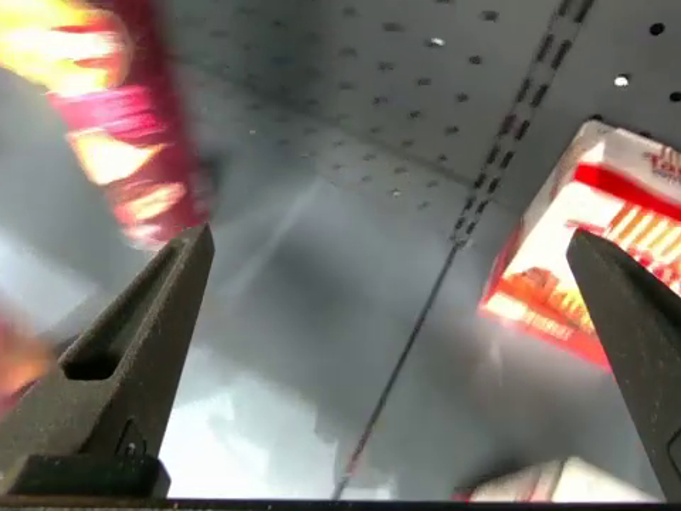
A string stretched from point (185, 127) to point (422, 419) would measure 24 centimetres.
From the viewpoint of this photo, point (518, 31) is 25 centimetres away.
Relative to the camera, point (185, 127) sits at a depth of 29 centimetres.
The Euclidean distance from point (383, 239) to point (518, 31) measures 18 centimetres.
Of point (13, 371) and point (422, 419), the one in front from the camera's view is point (13, 371).
